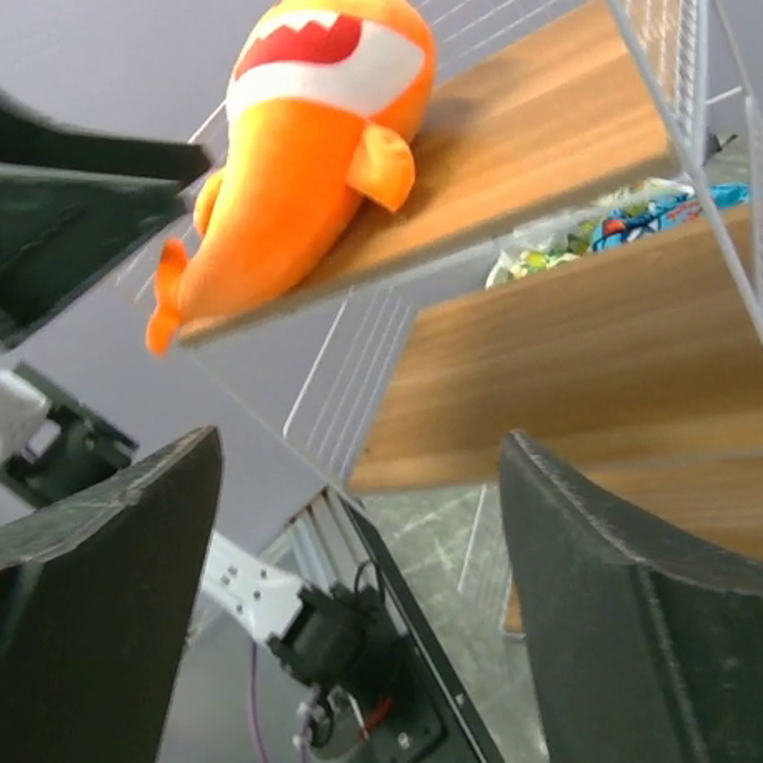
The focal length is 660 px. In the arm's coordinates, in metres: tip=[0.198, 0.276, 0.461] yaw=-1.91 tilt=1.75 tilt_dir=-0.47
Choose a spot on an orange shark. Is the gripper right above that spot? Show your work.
Orange shark: at (330, 84)
Going straight down, the gripper lands at: (678, 746)
Gap right in the image ≈ -0.002 m
Gap up in the image ≈ 0.216 m
Image right, in the arm's axes = (cos(yaw), sin(yaw)) = (cos(-1.91), sin(-1.91)) = (-0.333, -0.943)
Image up, in the arm's axes = (-sin(yaw), cos(yaw)) = (0.943, -0.333)
Move = gap right × image right + gap up × image up = -0.002 × (-0.333, -0.943) + 0.216 × (0.943, -0.333) = (0.204, -0.070) m
Goal = tip + move = (0.198, 0.276) + (0.204, -0.070) = (0.402, 0.206) m
Length of the move = √(0.204² + (-0.070)²) = 0.216 m
Lined up (within 0.02 m)? 0.216 ≥ 0.02, so no
